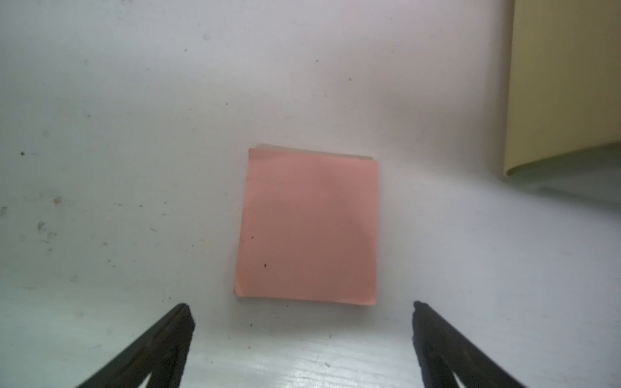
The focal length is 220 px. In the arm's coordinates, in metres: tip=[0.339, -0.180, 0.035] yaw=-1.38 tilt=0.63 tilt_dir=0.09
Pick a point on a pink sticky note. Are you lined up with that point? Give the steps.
Pink sticky note: at (309, 217)
Going straight down, the gripper lands at: (304, 298)
Gap right in the picture ≈ 0.003 m
Gap up in the picture ≈ 0.041 m
Picture right, in the arm's axes = (cos(yaw), sin(yaw)) = (cos(-1.38), sin(-1.38)) = (0.190, -0.982)
Picture up, in the arm's axes = (-sin(yaw), cos(yaw)) = (0.982, 0.190)
Move = gap right × picture right + gap up × picture up = 0.003 × (0.190, -0.982) + 0.041 × (0.982, 0.190) = (0.041, 0.005) m
Goal = tip + move = (0.339, -0.180) + (0.041, 0.005) = (0.380, -0.175) m
Length of the move = √(0.041² + 0.005²) = 0.041 m
Lined up (within 0.02 m)? 0.041 ≥ 0.02, so no
